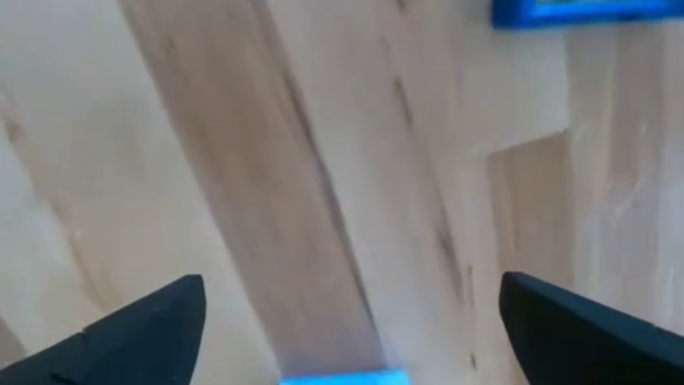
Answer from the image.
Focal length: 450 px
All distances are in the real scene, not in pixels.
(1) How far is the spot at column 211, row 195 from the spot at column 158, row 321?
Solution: 82 millimeters
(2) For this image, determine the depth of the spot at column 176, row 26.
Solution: 134 millimeters
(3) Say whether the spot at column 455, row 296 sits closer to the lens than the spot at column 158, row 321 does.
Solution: no
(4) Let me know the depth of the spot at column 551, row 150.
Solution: 172 millimeters
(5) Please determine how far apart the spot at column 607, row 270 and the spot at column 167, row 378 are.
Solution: 190 millimeters
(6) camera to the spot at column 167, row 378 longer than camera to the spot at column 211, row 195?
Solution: no
